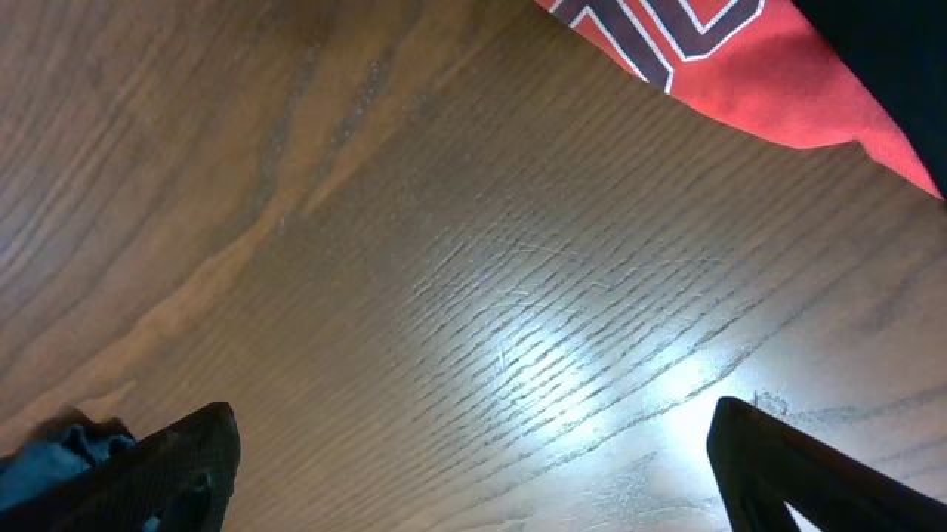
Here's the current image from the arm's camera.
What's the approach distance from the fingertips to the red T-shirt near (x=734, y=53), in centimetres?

Roughly 9.8 cm.

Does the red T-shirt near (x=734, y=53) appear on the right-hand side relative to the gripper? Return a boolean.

True

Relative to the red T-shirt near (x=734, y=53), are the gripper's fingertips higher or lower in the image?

Lower.

